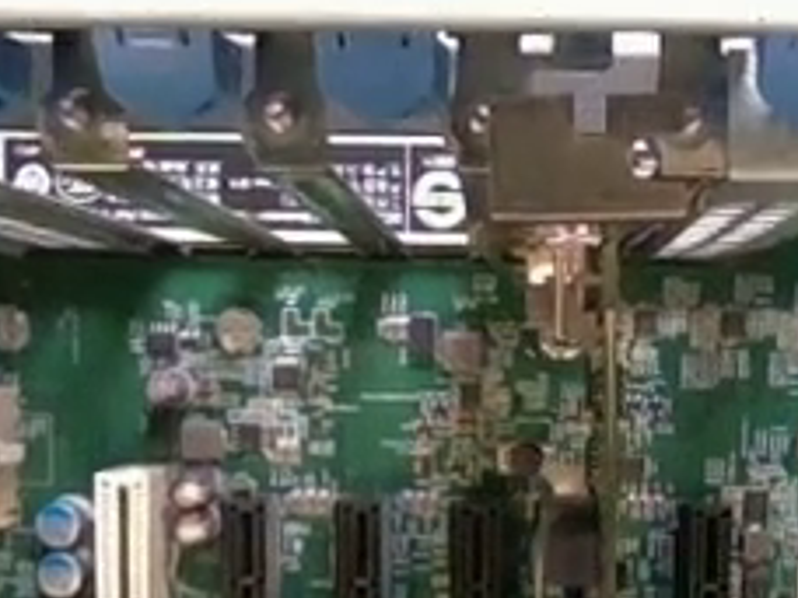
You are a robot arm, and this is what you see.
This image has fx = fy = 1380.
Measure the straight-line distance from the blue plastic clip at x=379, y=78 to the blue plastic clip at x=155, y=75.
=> Best guess: 2.0 cm.
